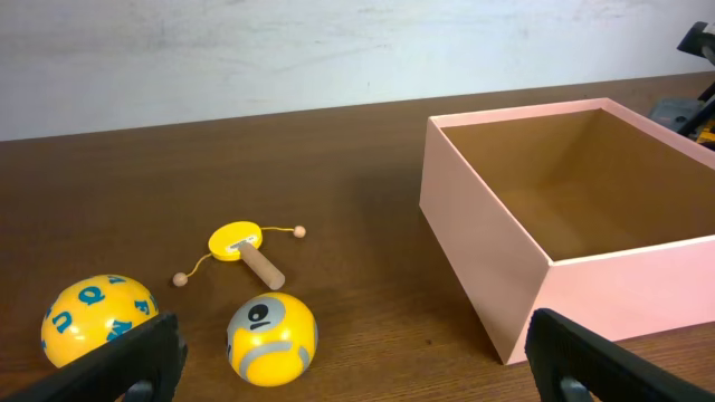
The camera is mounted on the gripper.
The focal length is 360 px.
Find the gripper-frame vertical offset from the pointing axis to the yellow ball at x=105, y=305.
Down: 8.4 centimeters
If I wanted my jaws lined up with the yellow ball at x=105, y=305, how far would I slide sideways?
Left: 15.7 centimeters
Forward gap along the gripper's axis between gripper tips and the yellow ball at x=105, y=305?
Approx. 10.1 centimeters
